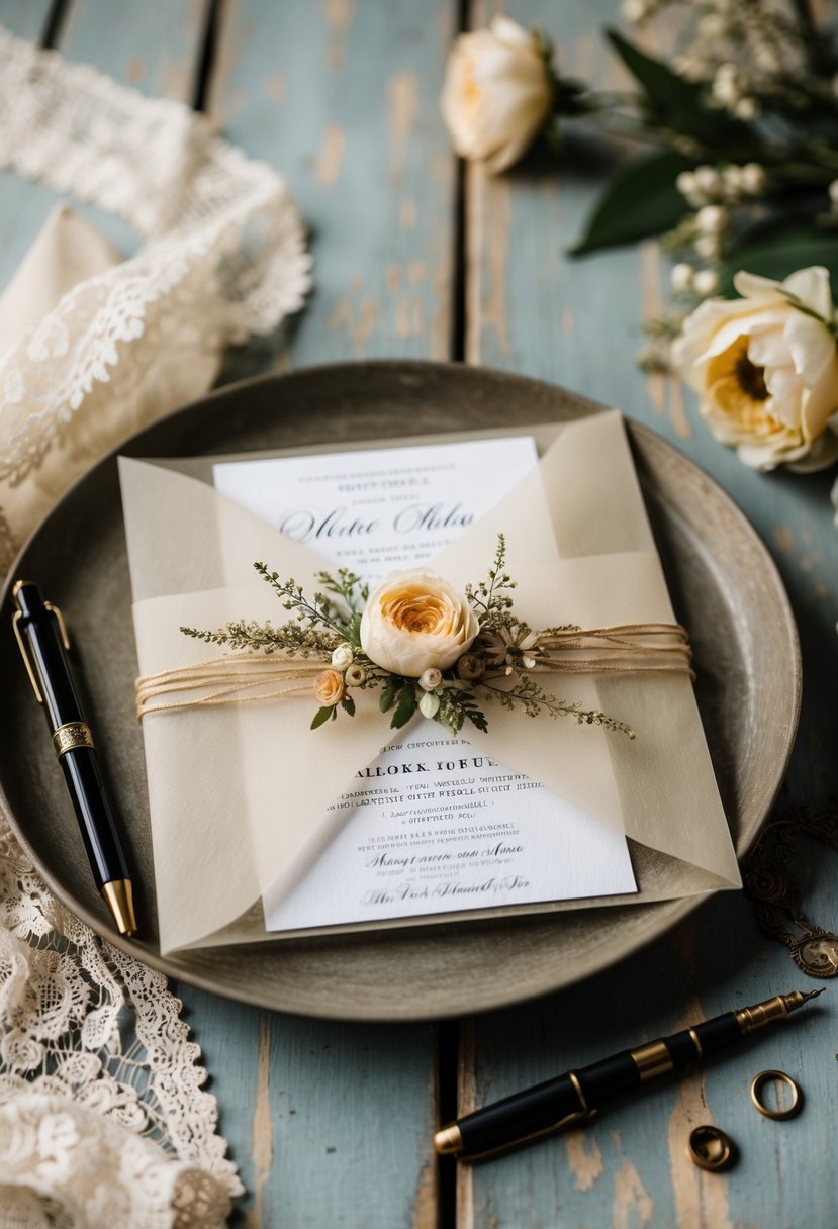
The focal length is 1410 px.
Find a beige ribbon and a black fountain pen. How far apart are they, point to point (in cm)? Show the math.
Beige ribbon: pixel (303, 672), depth ≈ 46.6 cm
Black fountain pen: pixel (599, 1085), depth ≈ 43.3 cm
Gap in the image plane ≈ 15.7 cm
Depth gap = 46.6 − 43.3 = 3.3 cm
Straight-line distance = √(gap in the image plane² + depth gap²) = √(15.7² + 3.3²) = 16.0 cm
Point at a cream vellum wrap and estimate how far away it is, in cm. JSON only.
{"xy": [297, 769], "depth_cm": 45.7}
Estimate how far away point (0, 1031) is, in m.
0.44
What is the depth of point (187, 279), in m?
0.57
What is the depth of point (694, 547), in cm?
51.9
